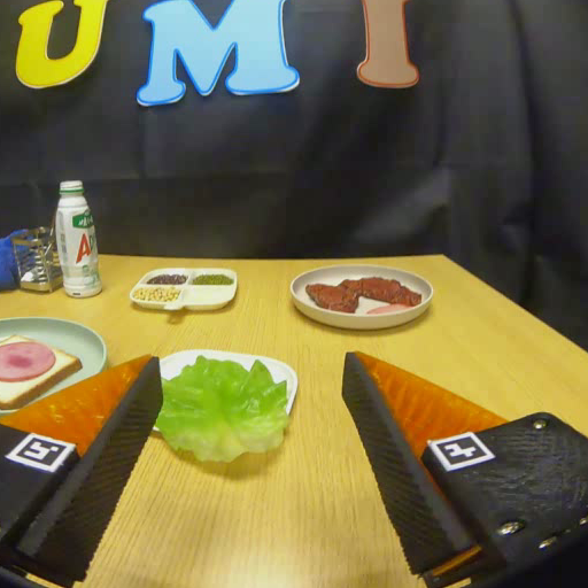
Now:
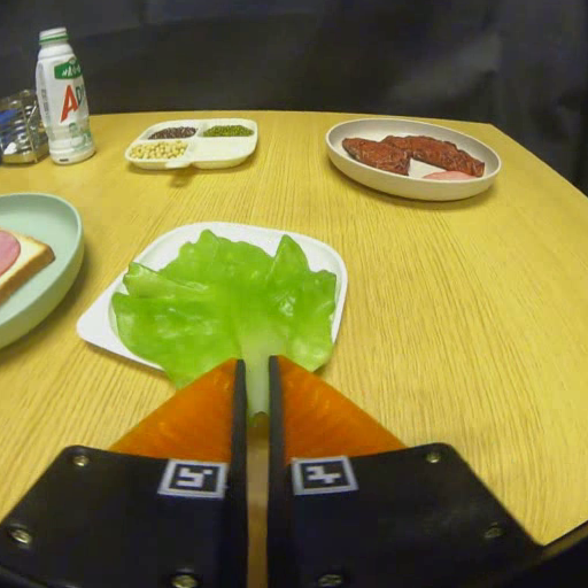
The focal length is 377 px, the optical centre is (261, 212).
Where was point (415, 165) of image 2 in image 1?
[363, 303]
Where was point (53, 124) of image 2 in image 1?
[69, 264]
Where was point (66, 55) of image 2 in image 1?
[82, 207]
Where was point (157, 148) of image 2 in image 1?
[156, 292]
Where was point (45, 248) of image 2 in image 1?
[75, 360]
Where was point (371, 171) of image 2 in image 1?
[325, 312]
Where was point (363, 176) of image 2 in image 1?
[318, 315]
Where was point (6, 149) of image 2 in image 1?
[23, 277]
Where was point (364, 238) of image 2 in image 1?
[315, 360]
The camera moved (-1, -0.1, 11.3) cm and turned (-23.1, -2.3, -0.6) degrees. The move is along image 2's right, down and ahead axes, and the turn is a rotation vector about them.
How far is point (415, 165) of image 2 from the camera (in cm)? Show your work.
Same point in image 1: (363, 303)
Lens distortion: too large to triangulate
Depth ~ 39.1 cm
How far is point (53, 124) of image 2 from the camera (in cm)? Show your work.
Same point in image 1: (69, 264)
Lens distortion: too large to triangulate
Depth ~ 42.8 cm
